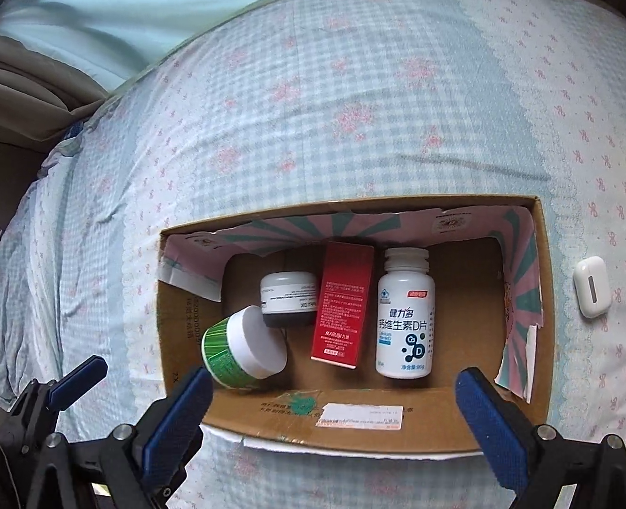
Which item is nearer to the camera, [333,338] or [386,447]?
[386,447]

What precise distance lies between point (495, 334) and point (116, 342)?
1.801 ft

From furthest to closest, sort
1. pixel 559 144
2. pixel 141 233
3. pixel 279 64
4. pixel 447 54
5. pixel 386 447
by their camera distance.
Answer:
1. pixel 141 233
2. pixel 279 64
3. pixel 447 54
4. pixel 559 144
5. pixel 386 447

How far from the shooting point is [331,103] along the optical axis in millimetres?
308

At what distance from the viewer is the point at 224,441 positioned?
0.977 ft

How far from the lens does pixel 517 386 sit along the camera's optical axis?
157mm

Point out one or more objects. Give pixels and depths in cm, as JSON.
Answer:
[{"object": "bed sheet", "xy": [332, 107], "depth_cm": 30.7}, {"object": "white jar", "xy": [288, 298], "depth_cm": 24.1}, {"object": "cardboard box", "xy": [426, 430], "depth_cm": 16.0}, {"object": "green jar", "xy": [242, 350], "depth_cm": 22.8}, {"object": "white bottle", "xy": [405, 314], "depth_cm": 20.9}, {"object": "red carton", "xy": [343, 305], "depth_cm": 23.4}]

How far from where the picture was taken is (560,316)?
0.195 m

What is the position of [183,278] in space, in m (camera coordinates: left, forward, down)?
(0.127, 0.263, 0.021)

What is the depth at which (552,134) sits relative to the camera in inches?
8.30

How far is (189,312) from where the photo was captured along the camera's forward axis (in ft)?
0.874

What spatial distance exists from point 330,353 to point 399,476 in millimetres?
161

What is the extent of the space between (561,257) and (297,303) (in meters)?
0.258

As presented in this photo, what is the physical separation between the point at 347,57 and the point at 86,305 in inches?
25.43

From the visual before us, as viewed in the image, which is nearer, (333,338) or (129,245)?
(333,338)

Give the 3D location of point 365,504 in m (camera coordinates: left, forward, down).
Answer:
(-0.054, 0.223, 0.272)

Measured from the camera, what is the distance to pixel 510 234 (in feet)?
0.620

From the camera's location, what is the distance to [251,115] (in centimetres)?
35.0
